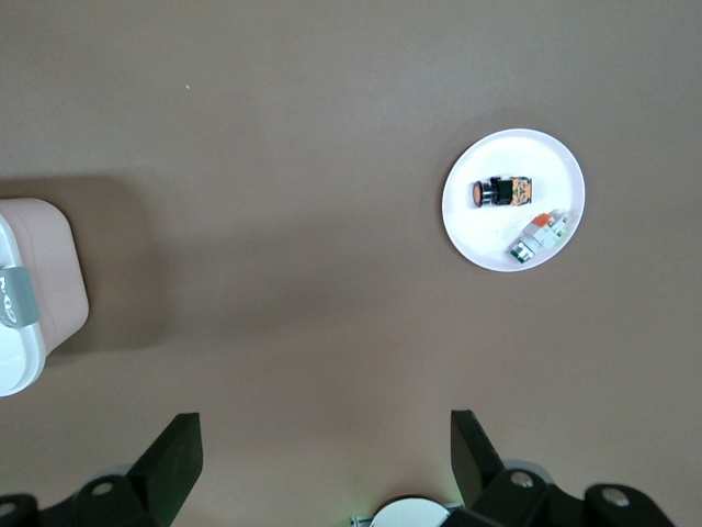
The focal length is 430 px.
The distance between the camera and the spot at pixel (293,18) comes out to 515 millimetres.
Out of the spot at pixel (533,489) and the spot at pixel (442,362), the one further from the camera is the spot at pixel (442,362).
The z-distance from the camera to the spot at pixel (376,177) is 563 millimetres.
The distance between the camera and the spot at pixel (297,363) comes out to 632 millimetres.
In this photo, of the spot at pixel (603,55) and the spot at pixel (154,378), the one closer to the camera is the spot at pixel (603,55).
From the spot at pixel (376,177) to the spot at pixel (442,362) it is 287 millimetres.
